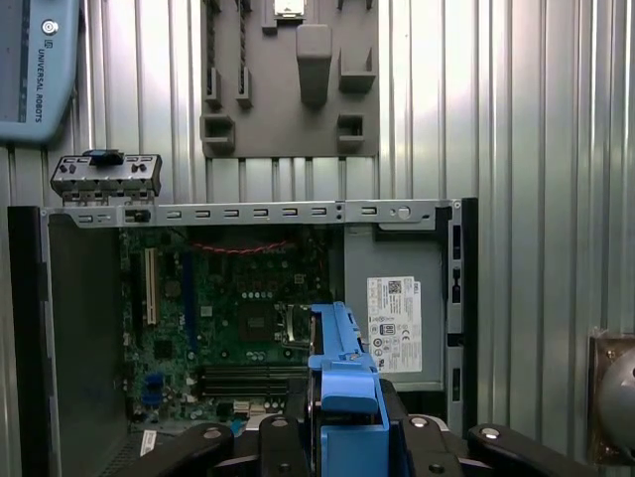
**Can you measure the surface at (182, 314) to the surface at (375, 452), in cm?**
approximately 38.4 cm

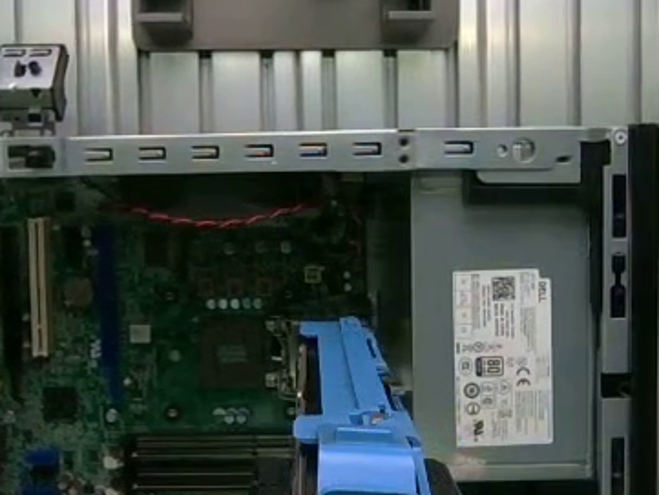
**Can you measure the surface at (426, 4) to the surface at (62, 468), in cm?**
approximately 36.9 cm

